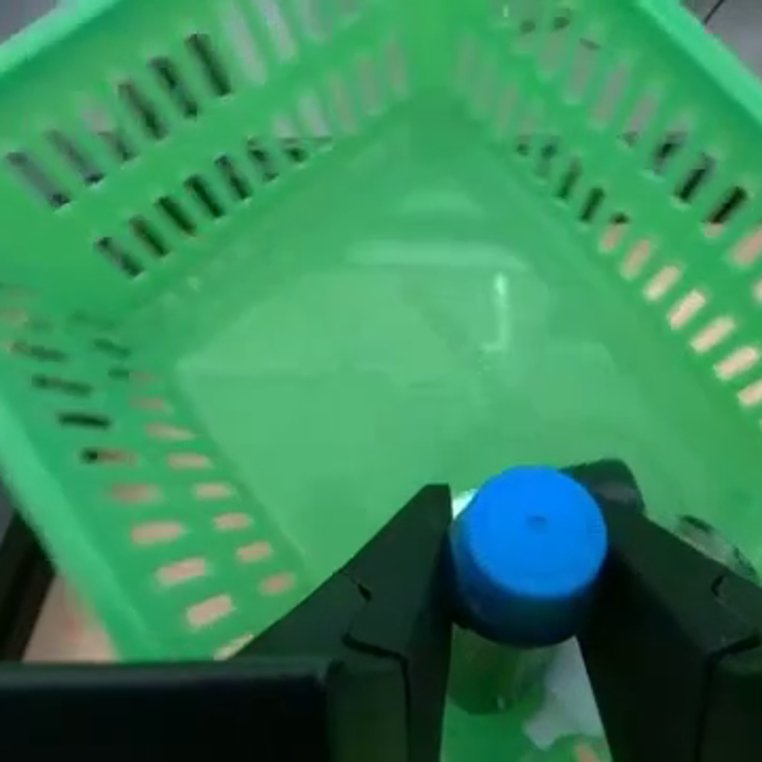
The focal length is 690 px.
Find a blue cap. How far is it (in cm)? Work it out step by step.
Position in the image: (530, 532)
Endpoints: (529, 466), (529, 644)
Apparent span = 644 - 466 = 178 px
True span: about 2.1 cm
Distance = focal length * true span / apparent span = 690 * 2.1 / 178 = 8.1 cm
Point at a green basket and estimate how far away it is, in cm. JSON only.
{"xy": [318, 255], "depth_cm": 18.7}
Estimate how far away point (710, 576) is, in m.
0.07
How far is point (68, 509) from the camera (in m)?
0.11
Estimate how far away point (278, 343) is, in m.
0.18
